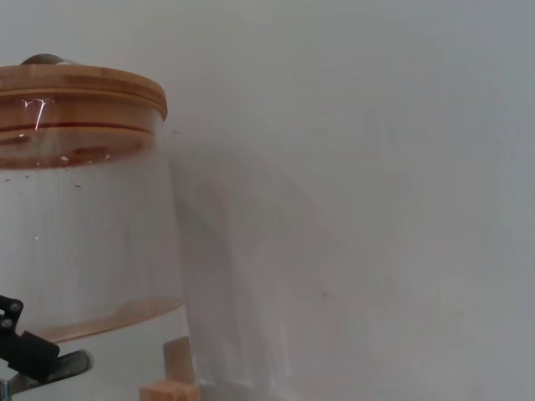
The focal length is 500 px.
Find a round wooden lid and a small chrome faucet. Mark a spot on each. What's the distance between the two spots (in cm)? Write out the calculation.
Round wooden lid: at (78, 99), depth ≈ 27.5 cm
Small chrome faucet: at (63, 367), depth ≈ 27.5 cm
Gap across the image ≈ 14.4 cm
Depth gap = 27.5 − 27.5 = 0.0 cm
Distance = √(gap across the image² + depth gap²) = √(14.4² + 0.0²) = 14.4 cm
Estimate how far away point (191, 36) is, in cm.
41.6
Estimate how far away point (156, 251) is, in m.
0.316
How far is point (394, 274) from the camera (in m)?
0.365
